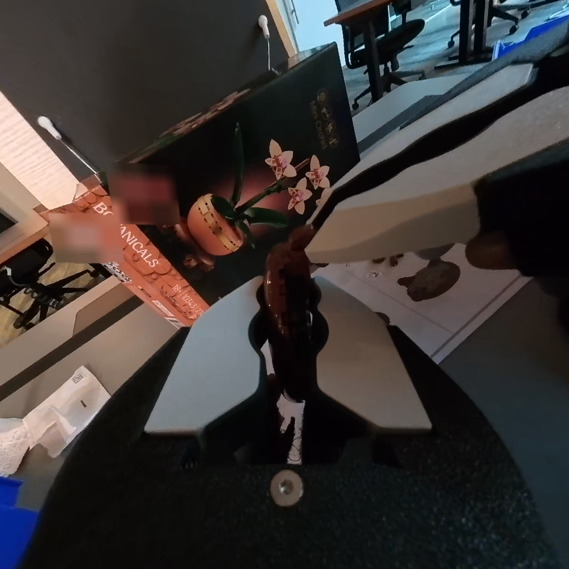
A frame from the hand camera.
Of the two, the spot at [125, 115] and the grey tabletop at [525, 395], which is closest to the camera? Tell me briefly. The grey tabletop at [525, 395].
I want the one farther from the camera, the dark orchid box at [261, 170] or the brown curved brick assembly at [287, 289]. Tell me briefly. The more distant is the dark orchid box.
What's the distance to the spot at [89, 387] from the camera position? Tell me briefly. 13.6 in, roughly.
